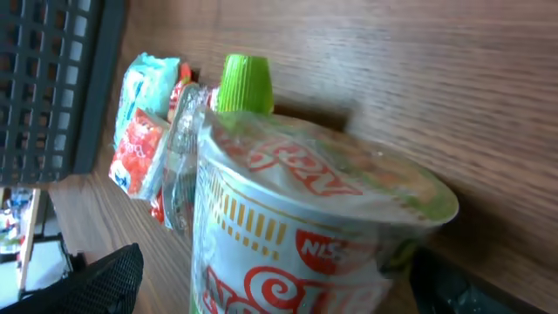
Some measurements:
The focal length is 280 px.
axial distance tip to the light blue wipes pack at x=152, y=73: 21.8 cm.
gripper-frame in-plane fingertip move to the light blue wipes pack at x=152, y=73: Left: 12.6 cm, then up: 2.9 cm.
